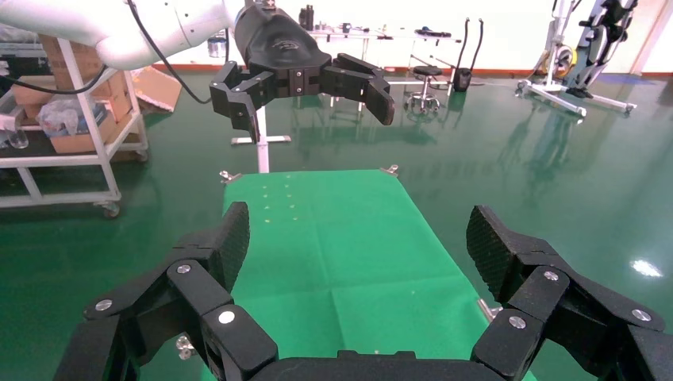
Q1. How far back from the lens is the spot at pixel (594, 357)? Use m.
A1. 0.093 m

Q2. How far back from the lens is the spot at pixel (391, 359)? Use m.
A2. 0.070 m

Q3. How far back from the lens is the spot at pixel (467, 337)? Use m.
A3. 0.631 m

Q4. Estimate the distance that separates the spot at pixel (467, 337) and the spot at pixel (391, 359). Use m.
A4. 0.646 m

